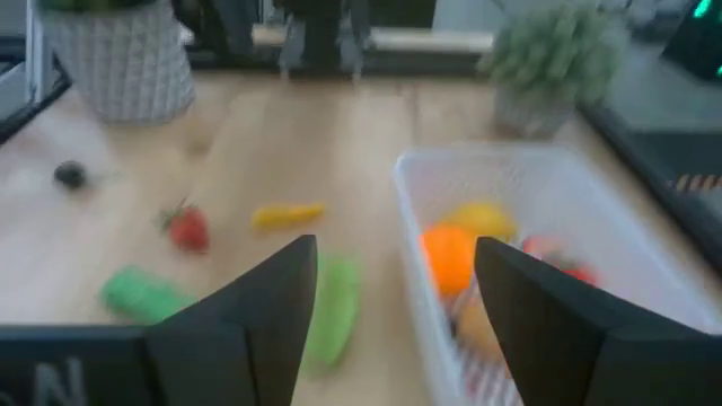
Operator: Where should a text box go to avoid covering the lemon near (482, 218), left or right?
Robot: left
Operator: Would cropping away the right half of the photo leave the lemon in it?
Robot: no
